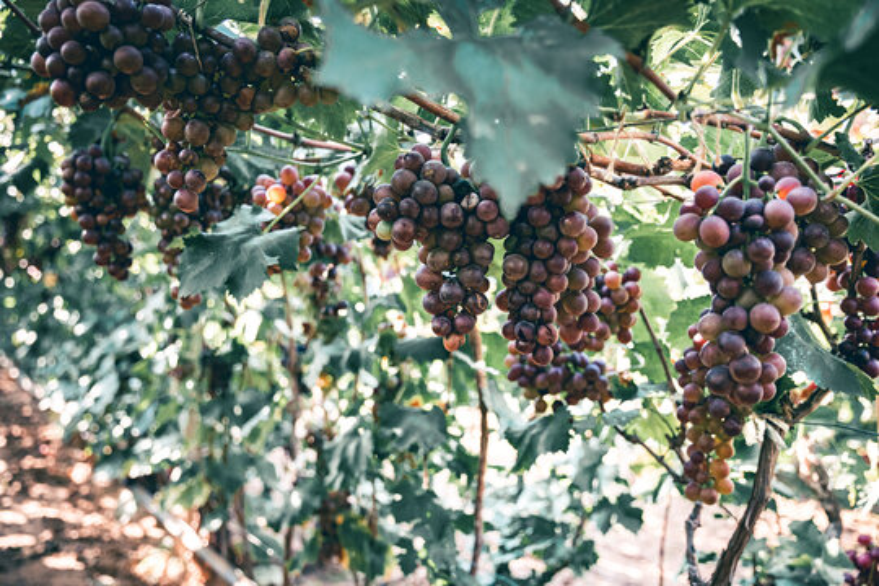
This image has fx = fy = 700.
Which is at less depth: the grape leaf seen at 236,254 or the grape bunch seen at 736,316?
The grape bunch is nearer.
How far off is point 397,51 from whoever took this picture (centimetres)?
Approximately 37.8 cm.
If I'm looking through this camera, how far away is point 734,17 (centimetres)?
The camera is 44.9 cm from point 734,17.
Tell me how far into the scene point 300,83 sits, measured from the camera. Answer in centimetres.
About 56.1 cm.
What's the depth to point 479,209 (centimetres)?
Depth: 50.2 cm.
